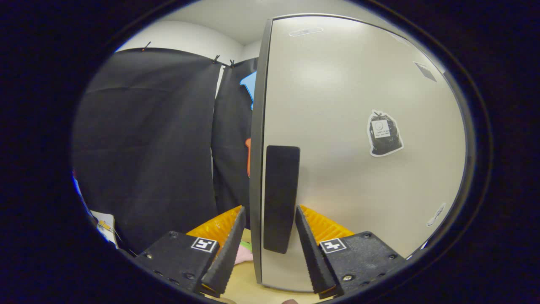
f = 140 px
Relative to the camera, the handle at (280,198) sits at a depth of 123mm.
Of the two, the spot at pixel (210,194) and the spot at pixel (282,213), the one nearest the camera is the spot at pixel (282,213).
Judging by eye, the spot at pixel (230,159) is 835mm from the camera.
Looking at the spot at pixel (304,195) and the spot at pixel (308,239), the camera sits closer to the spot at pixel (308,239).
